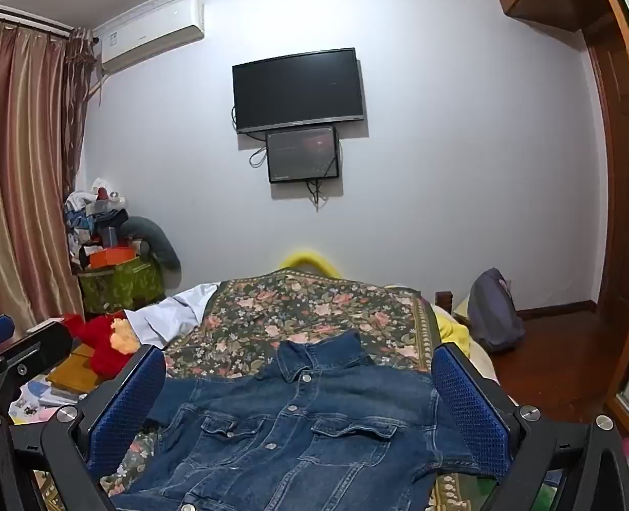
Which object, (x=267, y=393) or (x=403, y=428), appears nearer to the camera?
(x=403, y=428)

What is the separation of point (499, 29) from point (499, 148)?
2.748 ft

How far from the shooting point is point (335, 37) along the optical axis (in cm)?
153.9

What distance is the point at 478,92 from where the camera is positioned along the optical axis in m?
1.506

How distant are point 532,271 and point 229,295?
1.820 metres

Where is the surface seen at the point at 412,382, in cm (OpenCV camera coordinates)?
(17.6, 22.5, 51.2)

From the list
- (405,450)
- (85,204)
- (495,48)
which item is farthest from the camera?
(85,204)

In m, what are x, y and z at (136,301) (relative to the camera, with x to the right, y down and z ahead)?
(-1.061, 0.278, 1.666)

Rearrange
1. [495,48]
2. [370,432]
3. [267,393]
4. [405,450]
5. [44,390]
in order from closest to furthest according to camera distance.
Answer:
[405,450]
[370,432]
[267,393]
[44,390]
[495,48]

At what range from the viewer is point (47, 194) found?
4.770ft

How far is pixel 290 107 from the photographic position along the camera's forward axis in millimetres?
1610

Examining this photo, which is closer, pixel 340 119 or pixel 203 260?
pixel 340 119

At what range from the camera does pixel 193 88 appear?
1706mm

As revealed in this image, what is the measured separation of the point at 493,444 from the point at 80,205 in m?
2.340

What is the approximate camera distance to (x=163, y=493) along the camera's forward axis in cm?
28.5

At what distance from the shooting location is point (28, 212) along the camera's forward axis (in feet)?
4.423

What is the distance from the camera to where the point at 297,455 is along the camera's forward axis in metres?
0.385

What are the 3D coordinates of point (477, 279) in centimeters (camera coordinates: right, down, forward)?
(95.7, 14.3, 168.3)

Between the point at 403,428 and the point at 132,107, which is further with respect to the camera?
the point at 132,107

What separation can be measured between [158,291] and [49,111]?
5.065ft

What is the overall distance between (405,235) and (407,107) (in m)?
0.739

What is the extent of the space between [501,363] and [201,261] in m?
1.890

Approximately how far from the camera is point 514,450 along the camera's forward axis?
65mm
